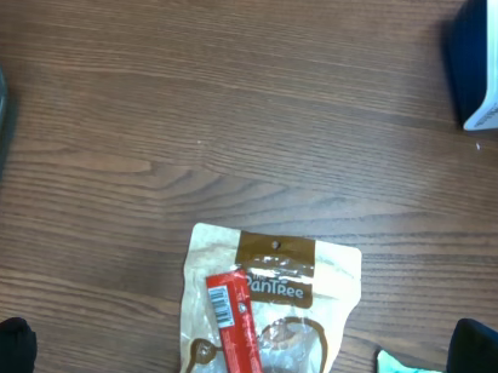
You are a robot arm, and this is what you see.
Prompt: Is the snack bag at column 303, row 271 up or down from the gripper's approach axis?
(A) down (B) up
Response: (A) down

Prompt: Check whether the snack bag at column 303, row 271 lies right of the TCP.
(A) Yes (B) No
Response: (A) Yes

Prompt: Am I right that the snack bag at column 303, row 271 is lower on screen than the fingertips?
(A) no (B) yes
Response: (A) no

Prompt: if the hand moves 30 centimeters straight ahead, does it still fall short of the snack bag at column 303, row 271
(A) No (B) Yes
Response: (A) No

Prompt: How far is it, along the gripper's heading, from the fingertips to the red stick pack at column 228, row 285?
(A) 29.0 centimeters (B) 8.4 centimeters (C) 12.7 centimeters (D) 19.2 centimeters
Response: (D) 19.2 centimeters

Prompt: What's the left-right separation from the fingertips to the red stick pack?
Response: 0.7 centimeters to the left.

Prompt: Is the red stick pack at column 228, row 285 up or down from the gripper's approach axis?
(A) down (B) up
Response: (A) down

